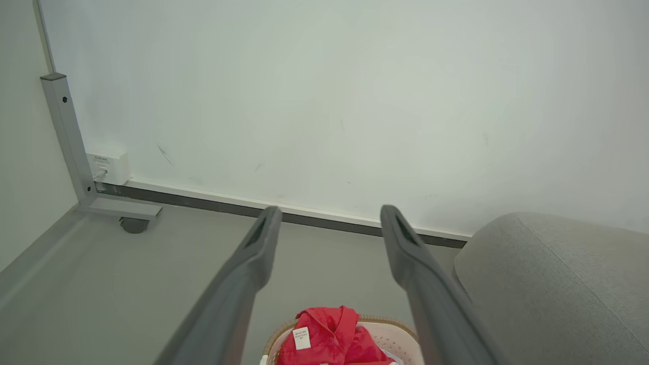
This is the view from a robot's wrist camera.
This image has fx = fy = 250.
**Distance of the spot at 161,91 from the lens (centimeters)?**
60.3 centimeters

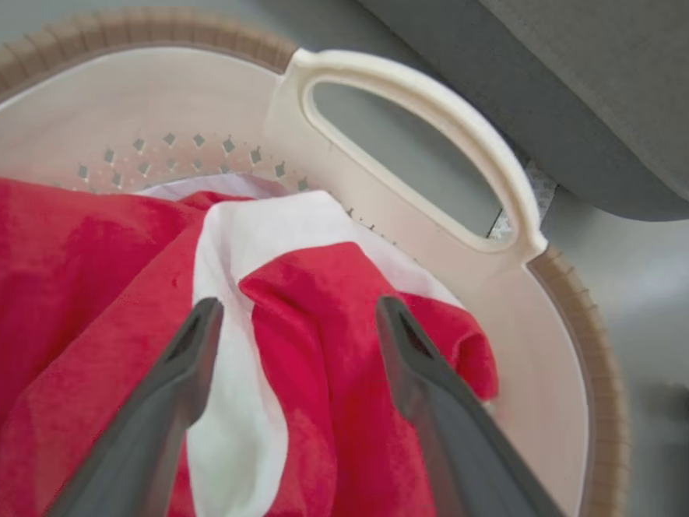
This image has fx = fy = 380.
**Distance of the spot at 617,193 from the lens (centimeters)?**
34.3 centimeters

